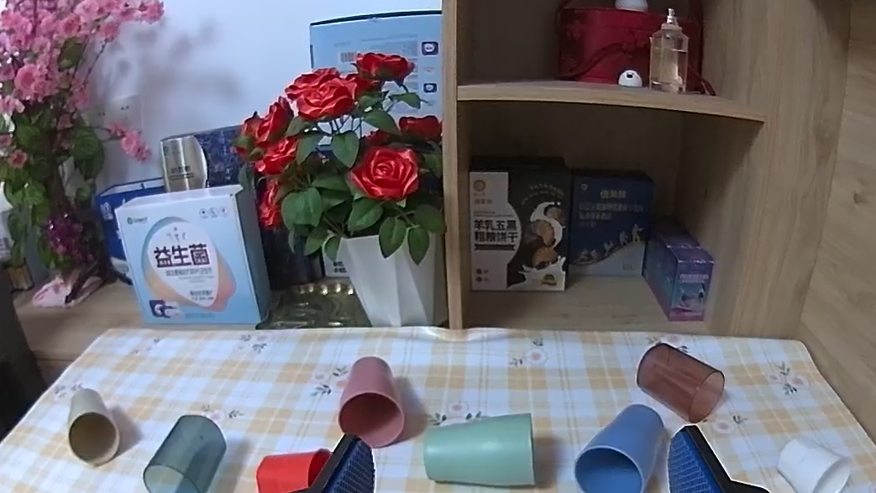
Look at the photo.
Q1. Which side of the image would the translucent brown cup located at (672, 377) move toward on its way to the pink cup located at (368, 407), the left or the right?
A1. left

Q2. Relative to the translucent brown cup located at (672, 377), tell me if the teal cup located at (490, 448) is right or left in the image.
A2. left

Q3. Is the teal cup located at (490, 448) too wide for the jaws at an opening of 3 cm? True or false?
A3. True.

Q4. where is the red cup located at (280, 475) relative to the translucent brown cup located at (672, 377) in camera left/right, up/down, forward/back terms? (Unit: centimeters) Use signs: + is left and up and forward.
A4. 40.0, -7.4, -16.5

